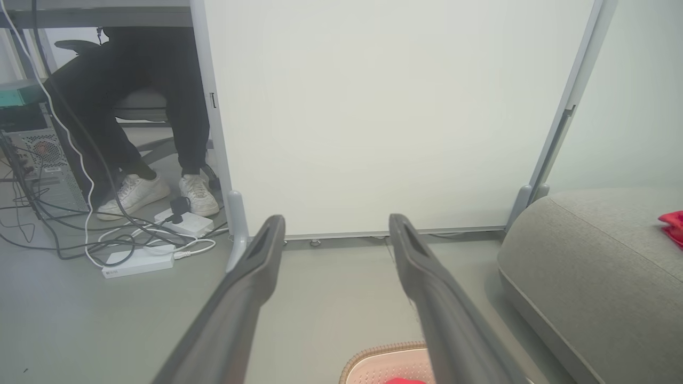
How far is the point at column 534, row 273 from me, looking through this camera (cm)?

58 centimeters

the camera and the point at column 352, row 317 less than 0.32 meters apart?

No

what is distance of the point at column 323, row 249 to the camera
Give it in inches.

37 inches

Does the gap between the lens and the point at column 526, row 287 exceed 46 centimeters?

Yes

